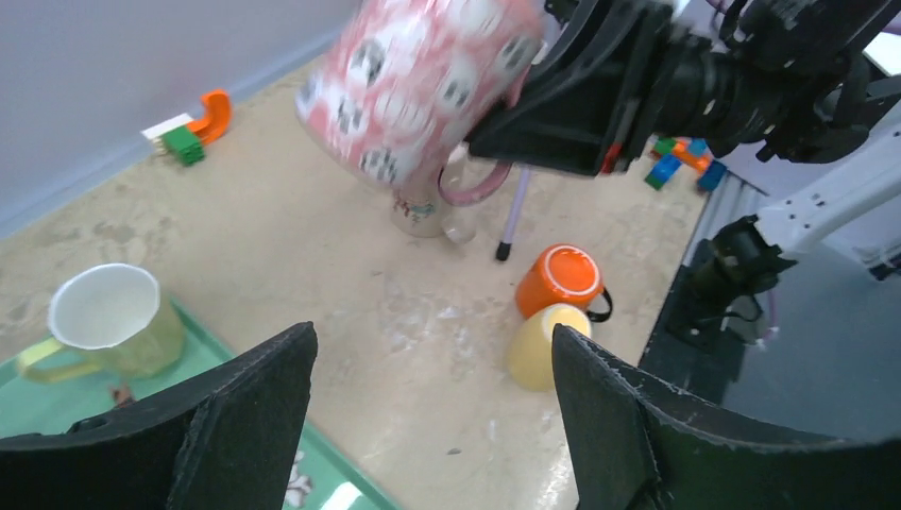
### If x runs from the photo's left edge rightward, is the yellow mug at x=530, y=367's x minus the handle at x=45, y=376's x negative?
No

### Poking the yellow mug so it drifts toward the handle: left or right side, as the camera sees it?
Right

